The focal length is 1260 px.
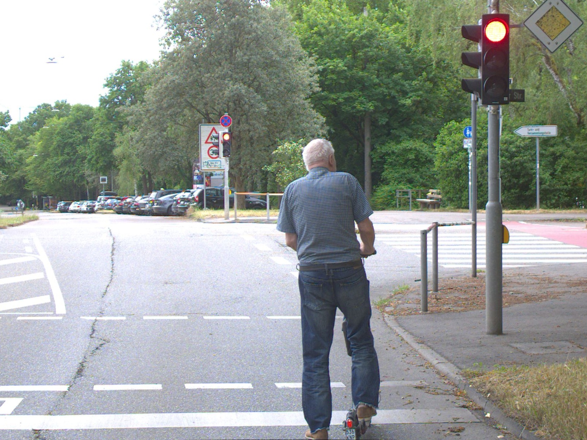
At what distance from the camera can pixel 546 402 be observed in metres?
7.86

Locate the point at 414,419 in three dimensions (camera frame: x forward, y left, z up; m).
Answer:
(8.36, -0.80, -1.32)

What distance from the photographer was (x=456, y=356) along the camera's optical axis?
11.2 m

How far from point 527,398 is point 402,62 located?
2121 inches

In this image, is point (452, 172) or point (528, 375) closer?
point (528, 375)

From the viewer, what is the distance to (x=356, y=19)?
61.2 metres

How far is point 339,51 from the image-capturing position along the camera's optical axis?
61.3m

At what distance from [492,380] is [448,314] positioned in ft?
16.7

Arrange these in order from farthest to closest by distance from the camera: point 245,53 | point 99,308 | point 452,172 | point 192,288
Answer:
point 245,53, point 452,172, point 192,288, point 99,308

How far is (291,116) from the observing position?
5364 cm

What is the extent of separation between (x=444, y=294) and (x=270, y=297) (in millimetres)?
2365

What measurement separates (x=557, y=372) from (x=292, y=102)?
1726 inches

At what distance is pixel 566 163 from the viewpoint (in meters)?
44.2

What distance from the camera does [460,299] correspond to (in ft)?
53.8

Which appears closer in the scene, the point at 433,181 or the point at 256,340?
the point at 256,340

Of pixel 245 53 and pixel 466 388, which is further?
pixel 245 53

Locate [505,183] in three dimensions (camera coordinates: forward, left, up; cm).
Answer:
(4486, -754, 128)

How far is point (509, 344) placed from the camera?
11.8 metres

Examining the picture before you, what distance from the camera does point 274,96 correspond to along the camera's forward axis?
171 ft

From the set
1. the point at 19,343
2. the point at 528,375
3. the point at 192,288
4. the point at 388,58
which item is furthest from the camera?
the point at 388,58

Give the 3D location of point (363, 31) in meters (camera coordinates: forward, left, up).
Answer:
(60.89, -3.37, 9.09)

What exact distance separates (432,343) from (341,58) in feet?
165

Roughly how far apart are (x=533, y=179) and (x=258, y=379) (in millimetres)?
34713
